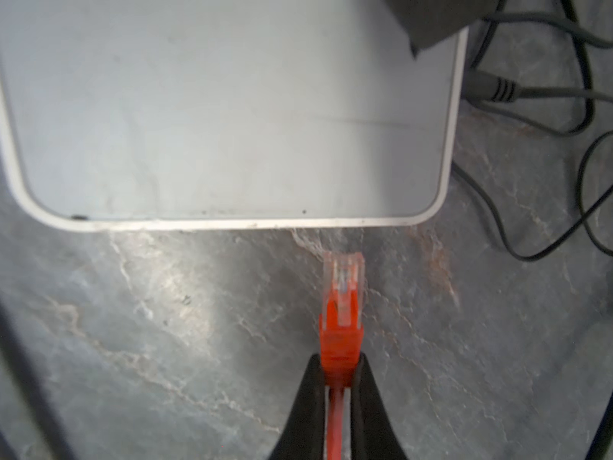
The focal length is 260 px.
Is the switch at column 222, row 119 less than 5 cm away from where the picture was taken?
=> no
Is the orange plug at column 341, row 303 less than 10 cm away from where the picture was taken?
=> yes
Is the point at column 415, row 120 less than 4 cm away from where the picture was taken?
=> no
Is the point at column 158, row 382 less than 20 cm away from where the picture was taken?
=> yes
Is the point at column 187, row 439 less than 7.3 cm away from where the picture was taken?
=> no
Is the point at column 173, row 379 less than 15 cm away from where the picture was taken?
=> yes
